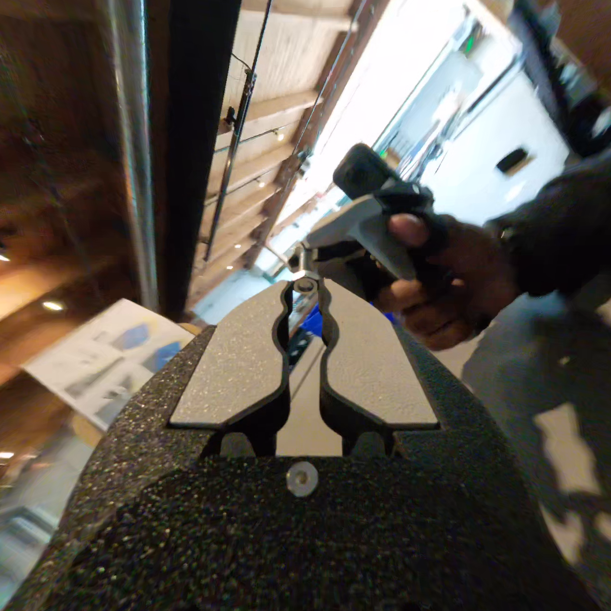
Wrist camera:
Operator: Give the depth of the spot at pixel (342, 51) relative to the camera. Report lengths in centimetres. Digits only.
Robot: 486.4
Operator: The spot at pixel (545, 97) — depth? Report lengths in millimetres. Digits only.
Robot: 681
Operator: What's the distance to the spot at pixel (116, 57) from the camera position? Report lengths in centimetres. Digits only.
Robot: 155.7
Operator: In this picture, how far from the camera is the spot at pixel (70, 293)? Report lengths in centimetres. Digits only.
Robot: 375.7
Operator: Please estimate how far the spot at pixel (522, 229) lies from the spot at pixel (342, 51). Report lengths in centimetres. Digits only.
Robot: 669.5
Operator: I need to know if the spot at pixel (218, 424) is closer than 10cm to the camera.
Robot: yep
